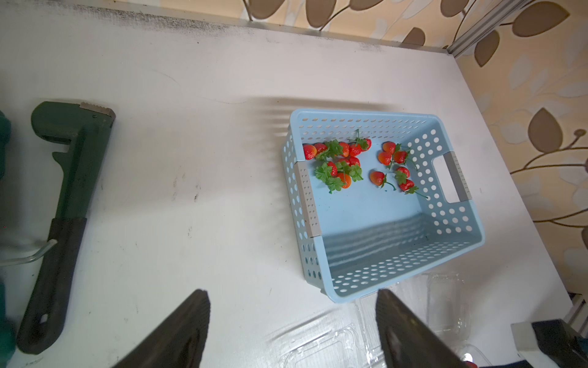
With respect to the gripper tips, the lateral displacement of the strawberry near <311, 152> is 2.9 cm right.
To center the dark green pipe wrench near <72, 124> on the tool axis, the gripper moves 23.4 cm left and 4.1 cm up.
Right now, the basket near <372, 235> is 27.9 cm from the gripper tips.
Only counting the approach direction, the strawberry near <311, 152> is forward of the fingertip plane by 25.0 cm.
